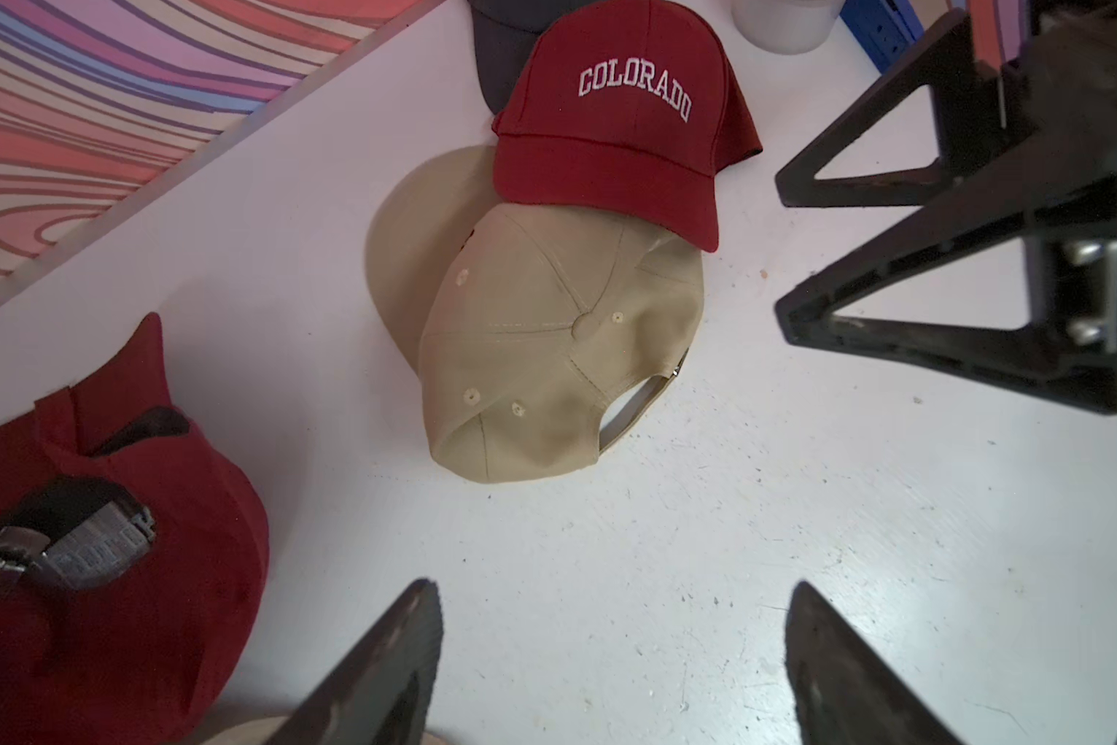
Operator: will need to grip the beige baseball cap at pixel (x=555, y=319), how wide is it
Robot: 15.1cm
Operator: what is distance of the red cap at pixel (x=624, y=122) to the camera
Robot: 32.2cm
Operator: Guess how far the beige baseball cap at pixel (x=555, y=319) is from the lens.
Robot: 25.8cm
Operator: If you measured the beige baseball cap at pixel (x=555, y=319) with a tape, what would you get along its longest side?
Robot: 23.3cm
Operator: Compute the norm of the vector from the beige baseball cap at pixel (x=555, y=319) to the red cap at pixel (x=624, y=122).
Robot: 14.4cm
